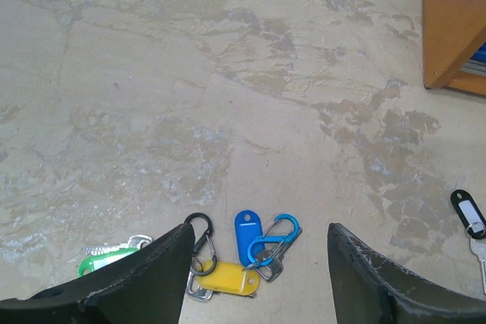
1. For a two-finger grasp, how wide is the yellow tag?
22mm
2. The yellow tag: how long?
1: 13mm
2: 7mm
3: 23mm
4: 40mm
4: 40mm
